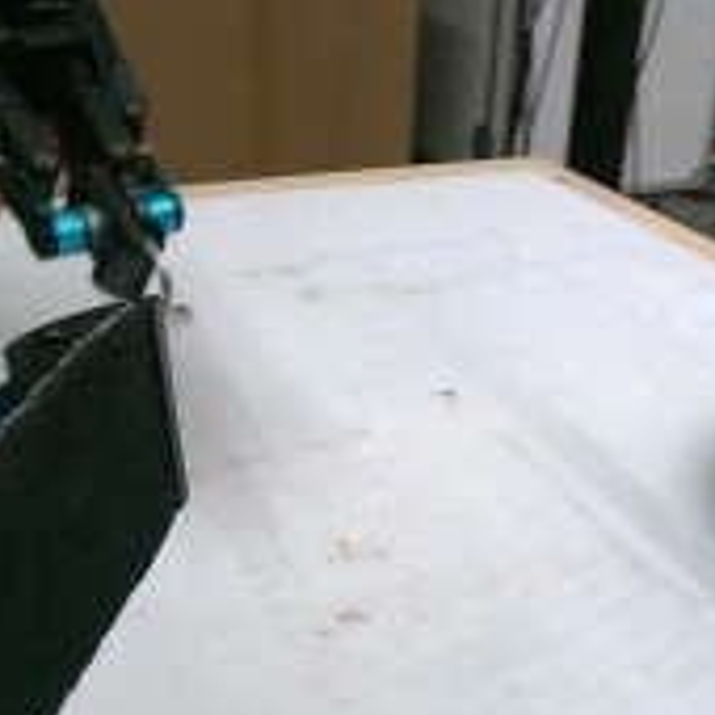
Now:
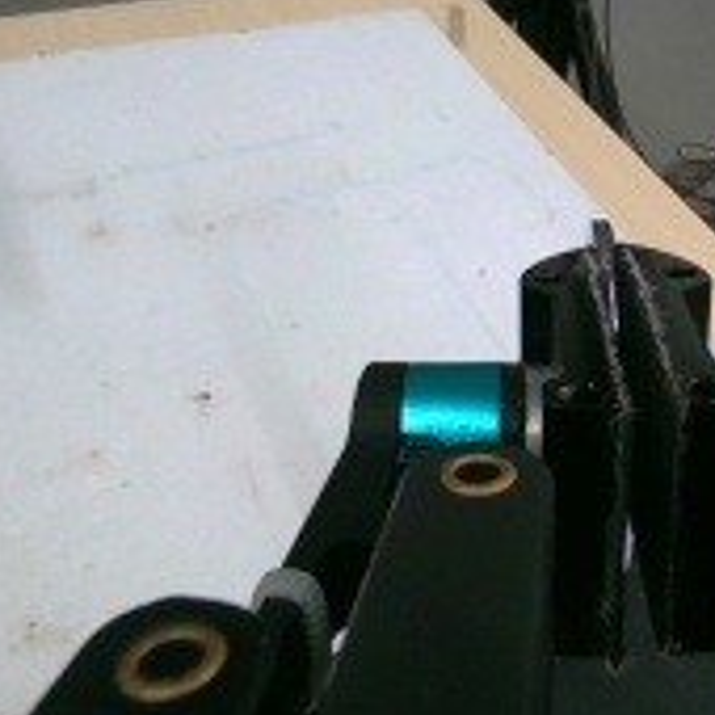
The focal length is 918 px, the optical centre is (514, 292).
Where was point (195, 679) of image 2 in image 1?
on the gripper
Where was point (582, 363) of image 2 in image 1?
on the gripper
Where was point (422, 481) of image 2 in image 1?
on the gripper
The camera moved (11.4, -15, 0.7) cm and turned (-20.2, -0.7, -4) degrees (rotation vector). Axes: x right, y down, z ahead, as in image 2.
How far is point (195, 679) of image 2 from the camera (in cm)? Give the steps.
Match in image 1: it moves with the camera, so can't triangulate
Depth by eye ≈ 5.3 cm
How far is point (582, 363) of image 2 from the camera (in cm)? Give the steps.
Match in image 1: it moves with the camera, so can't triangulate
Depth by eye ≈ 9.0 cm
